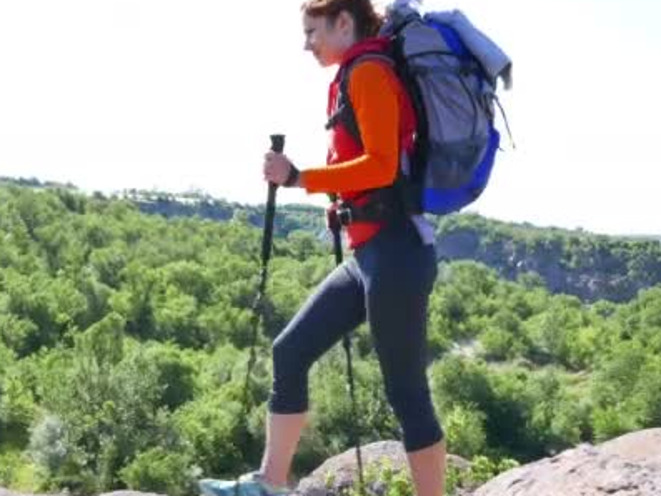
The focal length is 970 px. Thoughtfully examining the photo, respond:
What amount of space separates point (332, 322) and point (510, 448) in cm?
6263

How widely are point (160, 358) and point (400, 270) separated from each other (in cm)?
6487

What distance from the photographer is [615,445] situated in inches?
275

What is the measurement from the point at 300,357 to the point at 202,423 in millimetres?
53643

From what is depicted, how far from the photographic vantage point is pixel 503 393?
67498mm

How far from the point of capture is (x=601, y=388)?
7153 cm

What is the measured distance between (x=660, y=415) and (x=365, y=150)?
6477 cm

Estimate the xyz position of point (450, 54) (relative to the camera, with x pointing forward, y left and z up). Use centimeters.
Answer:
(451, -56, 90)

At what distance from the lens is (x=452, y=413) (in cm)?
6094

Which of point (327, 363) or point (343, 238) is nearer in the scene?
point (343, 238)

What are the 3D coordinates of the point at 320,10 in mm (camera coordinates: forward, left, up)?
(4588, 47, 1119)

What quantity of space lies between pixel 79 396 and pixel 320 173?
54769 mm

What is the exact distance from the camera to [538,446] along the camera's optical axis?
64.8m

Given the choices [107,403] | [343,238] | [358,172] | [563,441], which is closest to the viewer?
[358,172]

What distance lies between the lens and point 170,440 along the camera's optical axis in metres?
54.8

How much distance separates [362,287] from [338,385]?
55.8 m

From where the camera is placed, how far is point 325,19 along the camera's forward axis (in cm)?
459

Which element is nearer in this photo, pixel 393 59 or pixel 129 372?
pixel 393 59

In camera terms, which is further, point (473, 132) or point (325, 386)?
point (325, 386)

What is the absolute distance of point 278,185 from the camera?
4.75 metres

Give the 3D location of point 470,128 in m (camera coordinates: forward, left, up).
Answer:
(4.47, -0.64, 0.55)

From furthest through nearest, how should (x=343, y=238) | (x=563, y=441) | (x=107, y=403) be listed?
(x=563, y=441) > (x=107, y=403) > (x=343, y=238)

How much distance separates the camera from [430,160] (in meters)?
4.50
